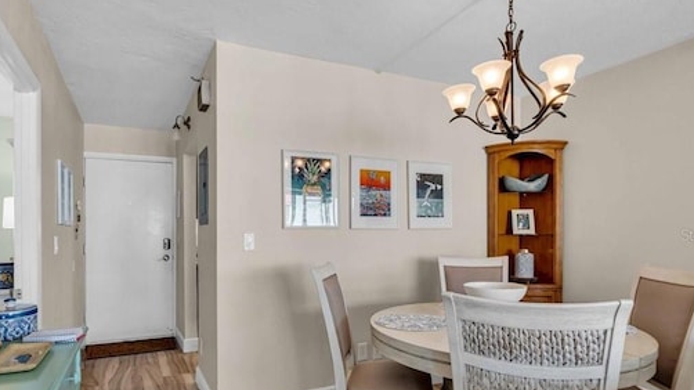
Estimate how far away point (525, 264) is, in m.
3.18
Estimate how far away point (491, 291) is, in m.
1.87
